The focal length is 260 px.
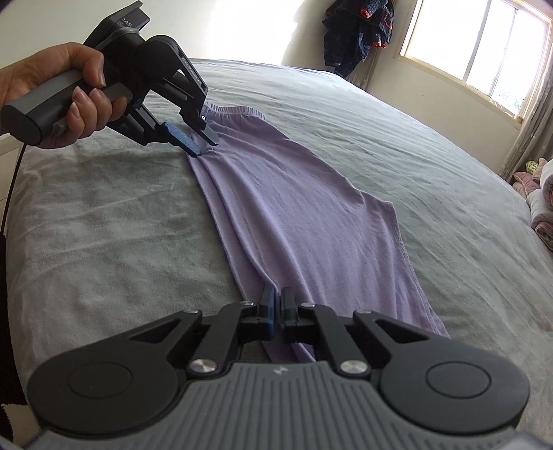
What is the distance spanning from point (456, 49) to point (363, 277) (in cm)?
273.6

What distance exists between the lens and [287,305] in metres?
0.105

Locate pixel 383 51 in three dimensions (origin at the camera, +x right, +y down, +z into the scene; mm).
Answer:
(1053, -1780, 1973)

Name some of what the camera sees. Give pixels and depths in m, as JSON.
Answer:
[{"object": "lilac cotton trousers", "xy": [297, 210], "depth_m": 0.243}]

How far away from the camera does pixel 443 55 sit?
5.449ft

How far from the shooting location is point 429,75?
179.8cm

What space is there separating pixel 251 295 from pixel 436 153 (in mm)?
818

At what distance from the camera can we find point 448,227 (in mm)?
325

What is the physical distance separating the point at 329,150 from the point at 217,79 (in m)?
0.480

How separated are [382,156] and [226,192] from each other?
14.21 inches

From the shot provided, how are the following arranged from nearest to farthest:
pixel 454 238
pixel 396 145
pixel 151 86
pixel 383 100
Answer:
pixel 151 86 < pixel 454 238 < pixel 396 145 < pixel 383 100

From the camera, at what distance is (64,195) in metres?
0.176

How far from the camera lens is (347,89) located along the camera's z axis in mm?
1242

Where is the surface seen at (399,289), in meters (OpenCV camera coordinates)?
(0.103, 0.051, 0.200)

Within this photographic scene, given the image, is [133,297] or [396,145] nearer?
[133,297]

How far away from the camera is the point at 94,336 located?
108 millimetres

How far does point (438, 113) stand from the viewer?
1.883 meters

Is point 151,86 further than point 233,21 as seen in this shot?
No
